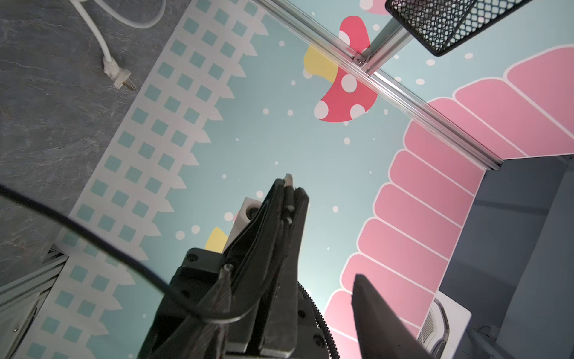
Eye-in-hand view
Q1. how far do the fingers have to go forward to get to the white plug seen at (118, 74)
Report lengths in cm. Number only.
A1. 29.4

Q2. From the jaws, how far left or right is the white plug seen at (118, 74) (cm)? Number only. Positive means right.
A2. -27.6

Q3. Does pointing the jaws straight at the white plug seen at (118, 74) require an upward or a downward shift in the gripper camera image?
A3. up

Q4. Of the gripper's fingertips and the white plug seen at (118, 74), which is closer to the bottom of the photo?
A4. the gripper's fingertips

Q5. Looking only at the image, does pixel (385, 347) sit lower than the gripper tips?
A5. yes

